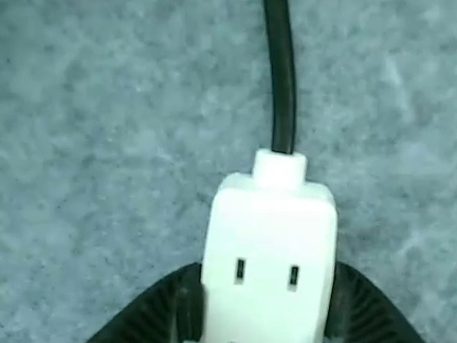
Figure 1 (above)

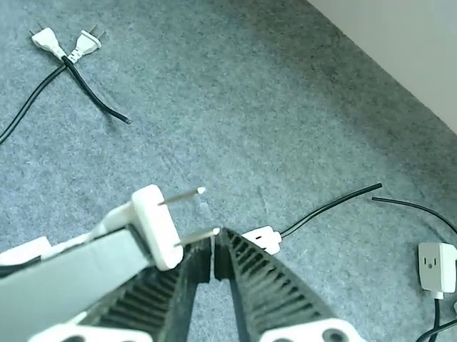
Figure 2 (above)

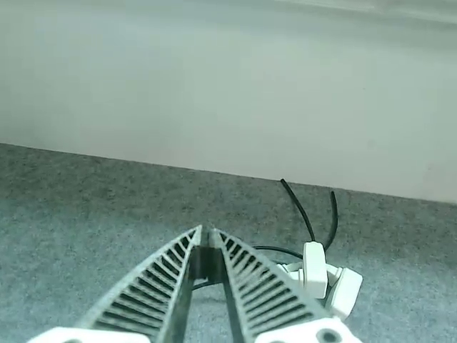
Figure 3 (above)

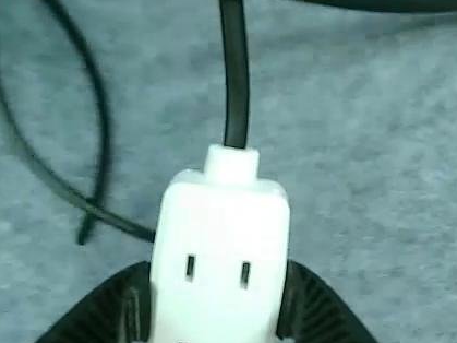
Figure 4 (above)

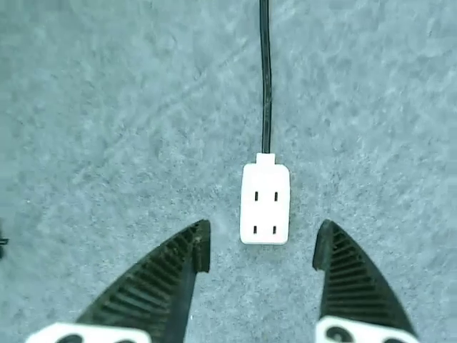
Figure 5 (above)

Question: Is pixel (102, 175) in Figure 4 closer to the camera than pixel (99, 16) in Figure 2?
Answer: yes

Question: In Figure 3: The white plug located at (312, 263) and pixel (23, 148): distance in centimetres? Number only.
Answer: 43.5

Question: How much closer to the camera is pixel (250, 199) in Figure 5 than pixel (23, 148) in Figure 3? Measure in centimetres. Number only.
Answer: 27.8

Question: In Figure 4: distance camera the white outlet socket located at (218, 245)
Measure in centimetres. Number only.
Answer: 11.0

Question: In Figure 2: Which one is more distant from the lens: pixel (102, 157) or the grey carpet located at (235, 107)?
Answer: grey carpet located at (235, 107)

